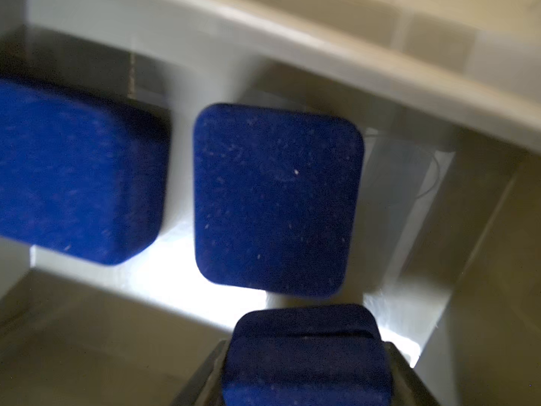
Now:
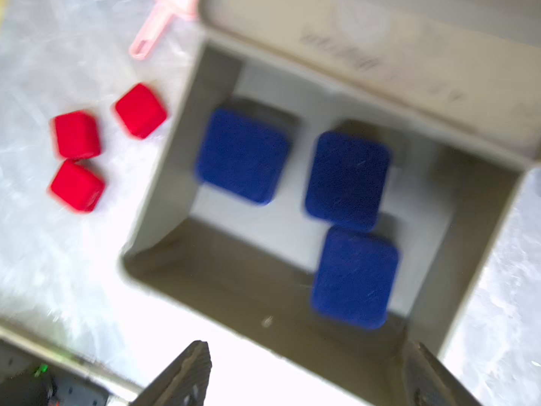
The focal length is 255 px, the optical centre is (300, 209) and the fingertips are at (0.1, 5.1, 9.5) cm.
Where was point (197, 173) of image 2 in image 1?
out of view
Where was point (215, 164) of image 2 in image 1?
[3, 198]
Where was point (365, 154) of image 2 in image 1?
[306, 148]
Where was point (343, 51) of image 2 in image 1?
out of view
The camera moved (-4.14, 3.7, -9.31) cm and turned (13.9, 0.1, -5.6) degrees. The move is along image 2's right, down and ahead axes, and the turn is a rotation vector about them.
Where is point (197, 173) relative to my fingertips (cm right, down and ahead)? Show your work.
Same point in image 1: out of view, so can't triangulate
Depth by eye ~ 17.9 cm
Right of the camera ~ -7.2 cm
Down from the camera ~ -2.3 cm
From the fingertips = (right, down, depth) - fingertips = (-7.2, -2.3, 17.9) - (0.1, 5.1, 9.5) = (-7.3, -7.4, 8.4) cm
Would closing now pinch that exact spot? no
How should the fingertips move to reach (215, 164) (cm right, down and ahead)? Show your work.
Same point in image 1: (3, 198)
Lens distortion: small
Corrected for the turn = (3, 198) rotated by (-13.9, -0.1, 5.6) degrees = (0, 231)
Disparity in x = 0 - 215 = -215 px
Pixels from centre = 0 - 300 = -300 px
Depth = (focal length * move right - pixels from centre * move ahead) / disparity = (255 * (-4.14) - (-300) * (-9.31)) / (-215) = (-1055.7 - 2793) / (-215) = -3848.7 / (-215) = 17.9 cm
Right of the camera ~ -6.0 cm
Down from the camera ~ -2.9 cm
From the fingertips = (right, down, depth) - fingertips = (-6.0, -2.9, 17.9) - (0.1, 5.1, 9.5) = (-6.1, -8.0, 8.4) cm
Would closing now pinch that exact spot? no
